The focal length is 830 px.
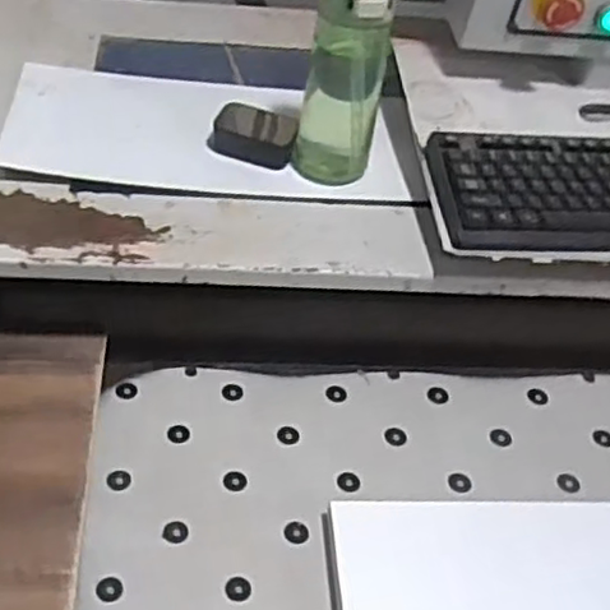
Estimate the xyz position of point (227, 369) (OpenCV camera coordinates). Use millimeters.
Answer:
(-76, 64, 813)

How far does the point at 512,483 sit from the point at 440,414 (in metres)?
0.091

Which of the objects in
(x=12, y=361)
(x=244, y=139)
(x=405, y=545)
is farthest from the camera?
(x=244, y=139)

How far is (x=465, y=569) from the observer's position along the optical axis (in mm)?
684

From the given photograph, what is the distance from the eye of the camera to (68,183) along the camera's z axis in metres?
0.778

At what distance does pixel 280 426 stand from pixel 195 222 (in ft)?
0.667

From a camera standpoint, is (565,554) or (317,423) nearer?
(565,554)

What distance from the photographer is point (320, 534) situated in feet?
2.251

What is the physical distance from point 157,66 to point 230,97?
0.463 ft

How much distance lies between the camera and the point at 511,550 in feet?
2.286

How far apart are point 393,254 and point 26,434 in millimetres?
364

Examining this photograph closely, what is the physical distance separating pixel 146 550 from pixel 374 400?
0.261m

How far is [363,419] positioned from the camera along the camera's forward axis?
77.6cm

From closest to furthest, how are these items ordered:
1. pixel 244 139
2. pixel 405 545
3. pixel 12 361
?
pixel 405 545 → pixel 12 361 → pixel 244 139

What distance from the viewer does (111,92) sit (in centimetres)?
85.7

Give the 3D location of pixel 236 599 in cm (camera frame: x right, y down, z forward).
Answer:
(-5.3, 22.9, 63.7)

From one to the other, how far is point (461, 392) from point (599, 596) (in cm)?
22.1

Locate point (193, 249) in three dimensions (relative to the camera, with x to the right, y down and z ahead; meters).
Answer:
(-0.100, -0.049, 0.738)

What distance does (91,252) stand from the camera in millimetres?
719

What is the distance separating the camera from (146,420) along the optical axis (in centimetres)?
74.1

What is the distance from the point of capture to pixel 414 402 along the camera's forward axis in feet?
2.618

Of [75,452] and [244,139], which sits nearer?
[75,452]

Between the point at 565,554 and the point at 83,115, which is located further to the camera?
the point at 83,115
